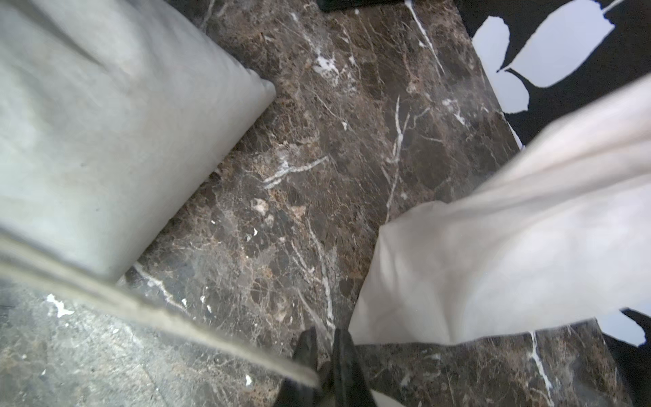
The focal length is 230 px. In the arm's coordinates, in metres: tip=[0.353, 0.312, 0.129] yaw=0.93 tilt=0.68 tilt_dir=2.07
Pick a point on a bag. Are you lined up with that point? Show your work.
Bag: at (105, 141)
Going straight down, the gripper lands at: (281, 287)
Gap right in the picture: about -0.094 m
Gap up in the picture: about 0.077 m
Picture right, in the arm's axes = (cos(yaw), sin(yaw)) = (cos(0.93), sin(0.93)) = (0.598, 0.802)
Picture up, in the arm's axes = (-sin(yaw), cos(yaw)) = (-0.802, 0.598)
Move = gap right * picture right + gap up * picture up = -0.094 * (0.598, 0.802) + 0.077 * (-0.802, 0.598) = (-0.118, -0.029) m
Target = tip + move = (0.353, 0.312) + (-0.118, -0.029) = (0.235, 0.283) m
Distance to move = sqrt((-0.118)^2 + (-0.029)^2) = 0.122 m
Lined up (within 0.02 m)? 0.122 >= 0.02, so no
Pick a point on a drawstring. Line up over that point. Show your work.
Drawstring: at (158, 310)
Going straight down, the gripper lands at: (281, 287)
Gap right in the picture: about -0.093 m
Gap up in the picture: about -0.012 m
Picture right, in the arm's axes = (cos(yaw), sin(yaw)) = (cos(0.93), sin(0.93)) = (0.598, 0.802)
Picture up, in the arm's axes = (-sin(yaw), cos(yaw)) = (-0.802, 0.598)
Move = gap right * picture right + gap up * picture up = -0.093 * (0.598, 0.802) + (-0.012) * (-0.802, 0.598) = (-0.046, -0.082) m
Target = tip + move = (0.353, 0.312) + (-0.046, -0.082) = (0.307, 0.230) m
Distance to move = sqrt((-0.046)^2 + (-0.082)^2) = 0.094 m
Lined up before the move (within 0.02 m)? 0.094 >= 0.02, so no
